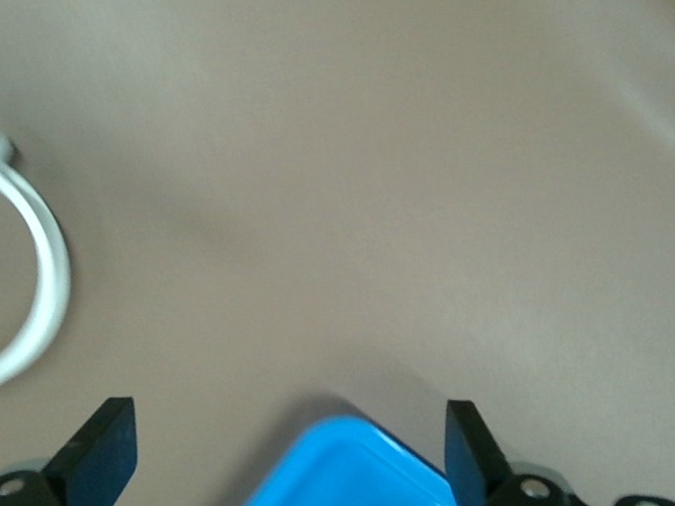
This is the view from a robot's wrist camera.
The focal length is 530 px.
Operator: Pixel (x=651, y=326) is how far from the camera?
Robot: 39.3 cm
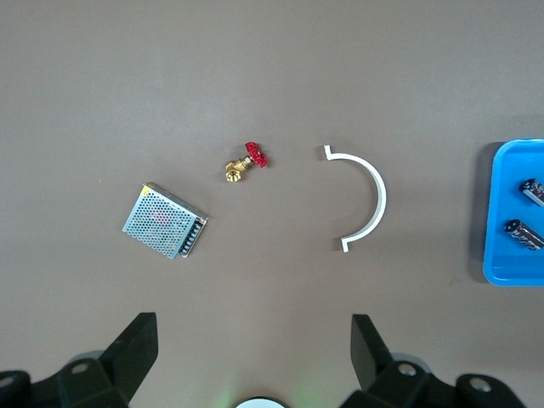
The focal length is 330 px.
Operator: Pixel (x=235, y=85) is how far from the camera?
Robot: 58.7 cm
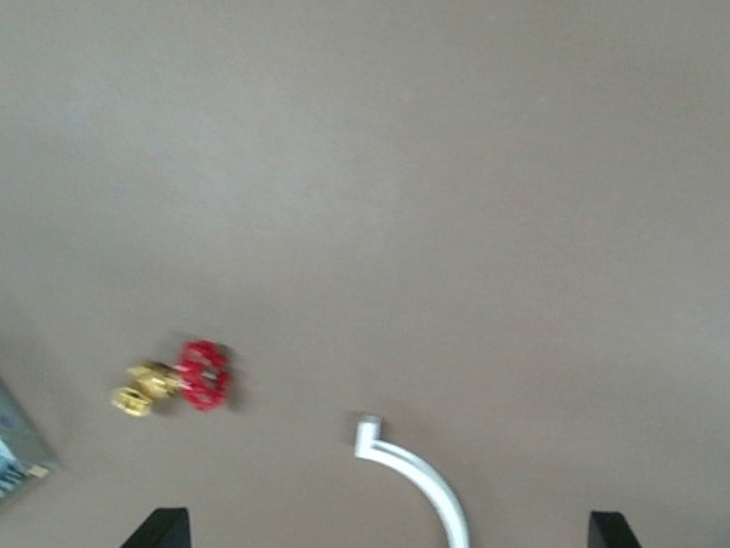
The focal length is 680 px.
Operator: Pixel (x=132, y=474) is how far from the camera?
Robot: 53.7 cm
